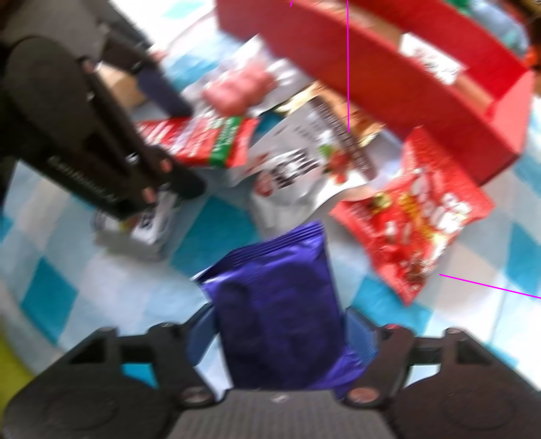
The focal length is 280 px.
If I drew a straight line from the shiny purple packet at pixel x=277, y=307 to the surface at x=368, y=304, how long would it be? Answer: ~6.7 cm
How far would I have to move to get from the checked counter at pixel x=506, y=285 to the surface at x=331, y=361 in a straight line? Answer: ~16.0 cm
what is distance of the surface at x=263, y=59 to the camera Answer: ~19.9 cm
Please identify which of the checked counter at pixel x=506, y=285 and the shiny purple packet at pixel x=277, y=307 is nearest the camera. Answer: the shiny purple packet
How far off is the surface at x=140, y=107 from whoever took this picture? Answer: ~20.6 cm
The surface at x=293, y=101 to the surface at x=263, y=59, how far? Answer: ~4.6 cm
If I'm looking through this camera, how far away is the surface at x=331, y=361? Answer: ~11.6 cm
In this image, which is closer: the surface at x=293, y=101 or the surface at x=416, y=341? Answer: the surface at x=416, y=341
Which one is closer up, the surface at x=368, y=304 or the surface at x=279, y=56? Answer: the surface at x=368, y=304
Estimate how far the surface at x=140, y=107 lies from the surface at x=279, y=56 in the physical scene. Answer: ~11.9 cm
